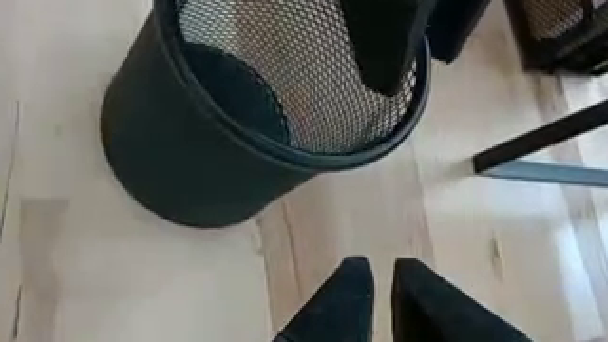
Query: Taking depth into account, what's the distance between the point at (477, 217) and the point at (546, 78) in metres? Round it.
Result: 0.12 meters
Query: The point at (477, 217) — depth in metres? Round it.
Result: 0.33 meters
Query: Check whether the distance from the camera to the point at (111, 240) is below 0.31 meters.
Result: yes
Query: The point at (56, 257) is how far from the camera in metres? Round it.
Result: 0.22 meters
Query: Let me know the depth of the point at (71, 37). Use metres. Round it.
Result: 0.25 meters
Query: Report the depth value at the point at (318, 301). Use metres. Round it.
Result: 0.09 meters
